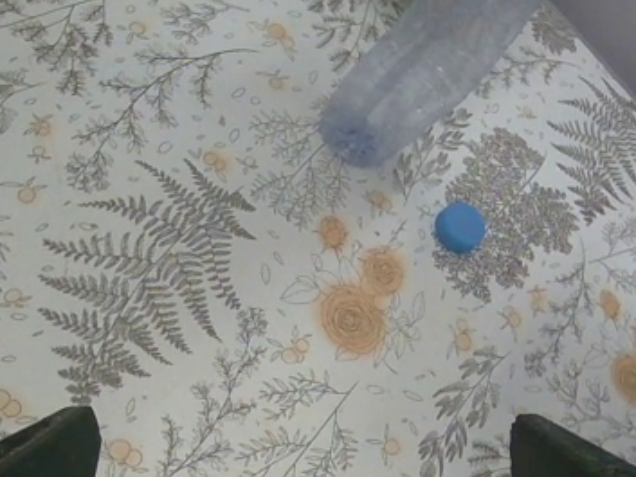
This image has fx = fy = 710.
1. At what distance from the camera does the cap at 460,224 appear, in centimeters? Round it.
It's about 46 centimeters away.
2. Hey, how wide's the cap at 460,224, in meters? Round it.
0.03 meters wide.
